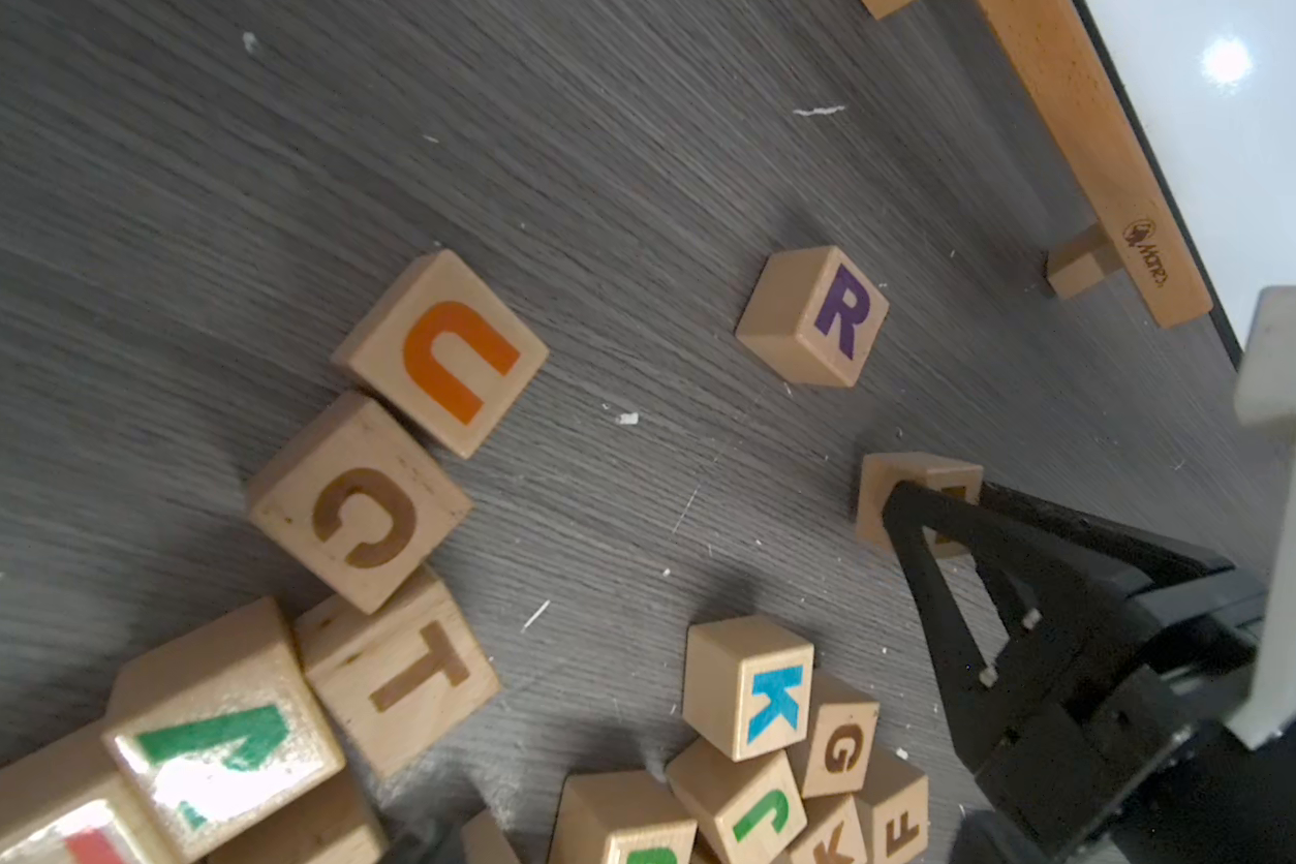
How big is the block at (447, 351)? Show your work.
Real size ≈ 2.9 cm
Edge pixels: (399, 408), (496, 296)
Apparent size = √((496 − 399)² + (408 − 296)²) = 148 px
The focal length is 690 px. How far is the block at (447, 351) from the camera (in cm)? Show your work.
Distance from the camera = focal length × real size / apparent size = 690 × 2.9 / 148 = 13.5 cm
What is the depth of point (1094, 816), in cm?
14.7
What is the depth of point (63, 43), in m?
0.12
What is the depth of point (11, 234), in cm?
12.3
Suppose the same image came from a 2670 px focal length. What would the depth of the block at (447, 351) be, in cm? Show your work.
Distance from the camera = focal length × real size / apparent size = 2670 × 2.9 / 148 = 52.3 cm
